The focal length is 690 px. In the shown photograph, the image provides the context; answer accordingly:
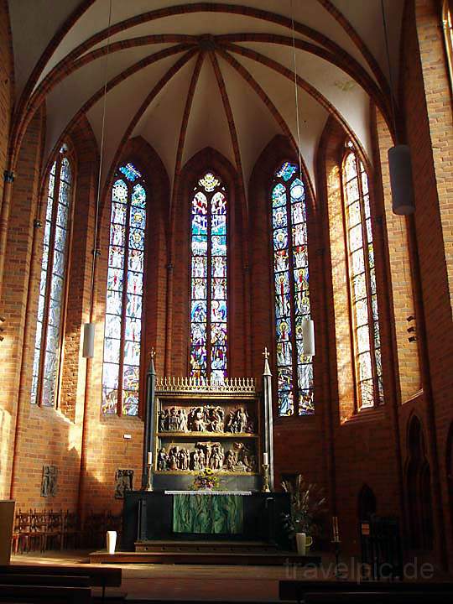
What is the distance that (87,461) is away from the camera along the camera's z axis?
61.8 feet

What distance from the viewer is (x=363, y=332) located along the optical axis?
734 inches

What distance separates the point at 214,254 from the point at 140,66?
6.24 metres

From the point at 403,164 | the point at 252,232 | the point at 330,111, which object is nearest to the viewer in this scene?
the point at 403,164

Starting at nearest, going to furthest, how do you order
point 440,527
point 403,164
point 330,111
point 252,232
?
point 403,164
point 440,527
point 330,111
point 252,232

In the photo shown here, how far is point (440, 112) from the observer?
13367 mm

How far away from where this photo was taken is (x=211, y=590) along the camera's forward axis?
9250 millimetres

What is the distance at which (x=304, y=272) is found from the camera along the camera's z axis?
20891 millimetres

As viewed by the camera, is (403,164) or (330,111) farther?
(330,111)

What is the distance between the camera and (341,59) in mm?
16734

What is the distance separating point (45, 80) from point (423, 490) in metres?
12.7

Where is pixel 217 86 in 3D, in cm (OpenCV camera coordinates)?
(-27, -651, 2084)

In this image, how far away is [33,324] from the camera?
17297 mm

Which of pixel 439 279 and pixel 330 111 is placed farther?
pixel 330 111

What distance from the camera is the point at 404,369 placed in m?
15.9

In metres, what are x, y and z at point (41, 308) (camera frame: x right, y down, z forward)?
(-5.03, 0.17, 18.73)

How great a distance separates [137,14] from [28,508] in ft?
40.6

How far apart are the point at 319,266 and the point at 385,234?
3466 millimetres

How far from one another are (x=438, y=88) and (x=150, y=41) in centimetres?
825

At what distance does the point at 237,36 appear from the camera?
1869cm

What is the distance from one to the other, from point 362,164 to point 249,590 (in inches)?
483

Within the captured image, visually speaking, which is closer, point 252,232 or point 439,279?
point 439,279

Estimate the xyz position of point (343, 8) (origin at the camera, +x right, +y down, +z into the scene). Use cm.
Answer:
(269, -673, 1580)
